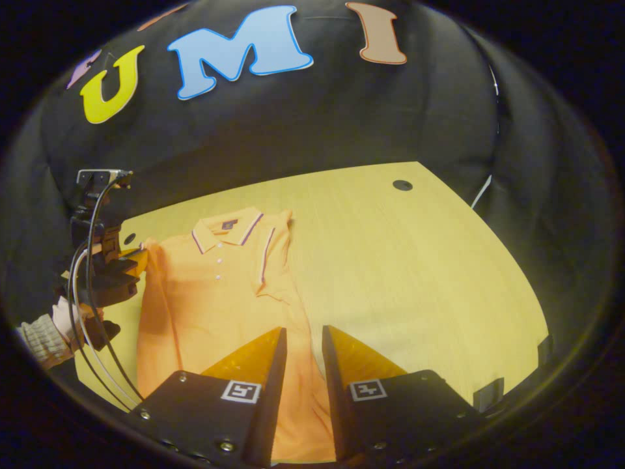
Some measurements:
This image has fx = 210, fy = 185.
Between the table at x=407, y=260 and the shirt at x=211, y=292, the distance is 349 mm.
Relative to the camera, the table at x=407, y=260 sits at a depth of 333 mm.
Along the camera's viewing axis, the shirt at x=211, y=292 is 324 mm out.
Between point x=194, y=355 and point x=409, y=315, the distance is 325 mm.
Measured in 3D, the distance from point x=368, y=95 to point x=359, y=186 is 298 mm.
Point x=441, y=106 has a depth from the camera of 405 mm.
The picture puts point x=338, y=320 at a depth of 268 mm.
